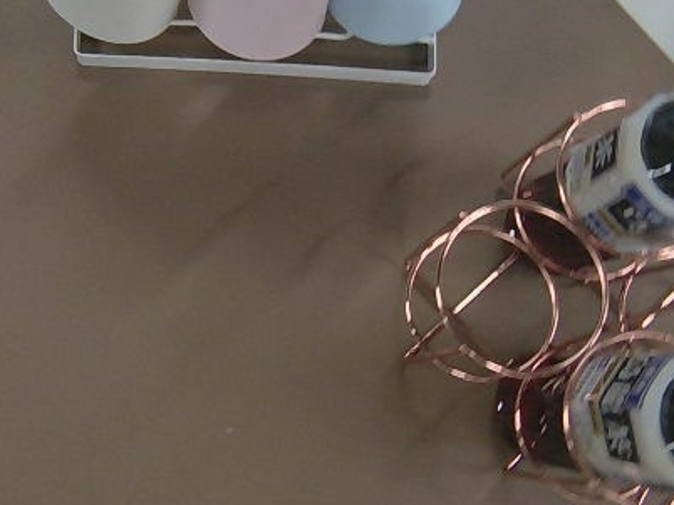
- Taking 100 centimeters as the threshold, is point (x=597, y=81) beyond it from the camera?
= No.
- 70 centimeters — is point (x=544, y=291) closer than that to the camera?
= Yes.
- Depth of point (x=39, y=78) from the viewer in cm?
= 47.4
